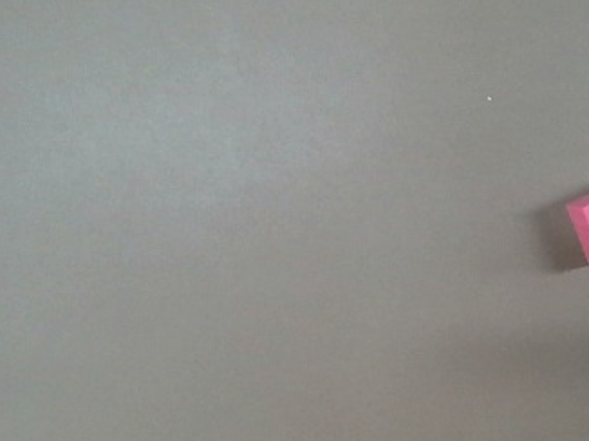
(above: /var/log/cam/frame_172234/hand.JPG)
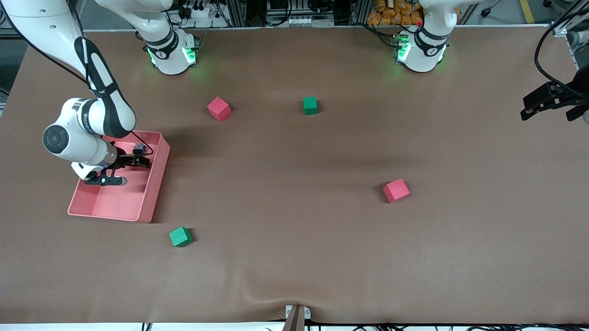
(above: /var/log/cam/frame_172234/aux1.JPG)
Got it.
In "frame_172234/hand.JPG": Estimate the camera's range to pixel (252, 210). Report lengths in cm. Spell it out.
sixty-four centimetres
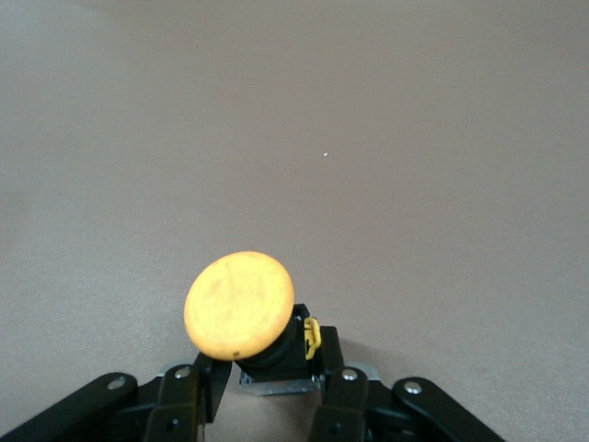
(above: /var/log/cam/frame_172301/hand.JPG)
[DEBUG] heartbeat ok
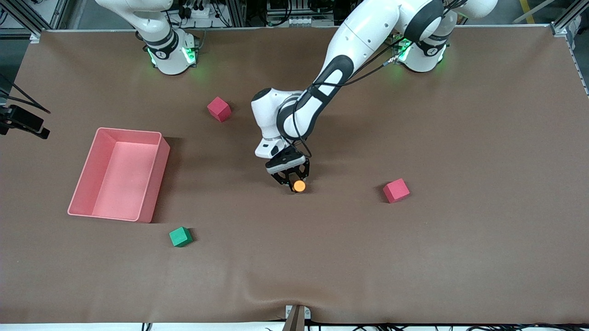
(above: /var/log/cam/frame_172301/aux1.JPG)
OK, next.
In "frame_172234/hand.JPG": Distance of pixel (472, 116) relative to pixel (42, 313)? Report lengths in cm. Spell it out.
forty-three centimetres
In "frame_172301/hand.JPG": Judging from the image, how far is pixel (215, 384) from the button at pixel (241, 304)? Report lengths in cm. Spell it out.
four centimetres
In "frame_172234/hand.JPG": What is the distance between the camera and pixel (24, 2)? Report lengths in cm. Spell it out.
sixty-six centimetres
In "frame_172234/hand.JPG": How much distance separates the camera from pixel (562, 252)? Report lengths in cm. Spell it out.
fifty-nine centimetres
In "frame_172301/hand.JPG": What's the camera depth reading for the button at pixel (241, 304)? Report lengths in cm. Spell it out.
eleven centimetres
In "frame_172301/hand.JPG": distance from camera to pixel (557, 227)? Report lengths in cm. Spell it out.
nineteen centimetres
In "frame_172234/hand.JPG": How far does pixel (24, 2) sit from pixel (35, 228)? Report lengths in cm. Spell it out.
nineteen centimetres
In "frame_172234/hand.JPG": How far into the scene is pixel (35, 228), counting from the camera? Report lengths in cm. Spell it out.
sixty-seven centimetres
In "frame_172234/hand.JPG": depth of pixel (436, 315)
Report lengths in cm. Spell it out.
sixty-two centimetres
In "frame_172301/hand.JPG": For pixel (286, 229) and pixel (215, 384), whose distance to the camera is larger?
pixel (286, 229)
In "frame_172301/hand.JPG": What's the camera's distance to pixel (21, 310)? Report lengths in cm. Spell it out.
twenty-two centimetres
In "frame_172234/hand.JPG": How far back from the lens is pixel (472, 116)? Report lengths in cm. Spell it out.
sixty centimetres
